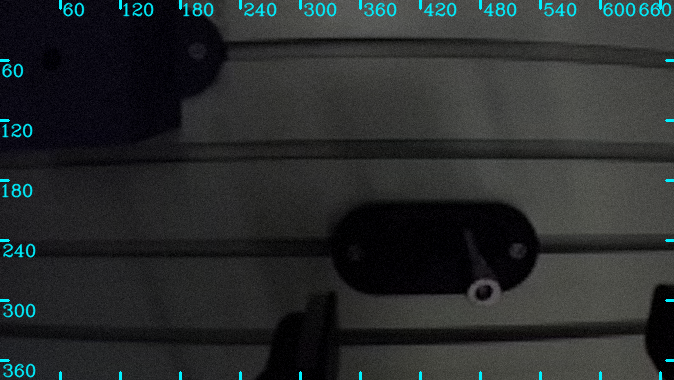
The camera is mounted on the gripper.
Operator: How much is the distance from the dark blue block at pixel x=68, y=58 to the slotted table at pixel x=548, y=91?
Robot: 22.4 centimeters
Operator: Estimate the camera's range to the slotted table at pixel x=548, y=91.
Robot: 31.2 centimeters
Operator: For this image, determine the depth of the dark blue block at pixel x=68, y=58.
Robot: 23.2 centimeters
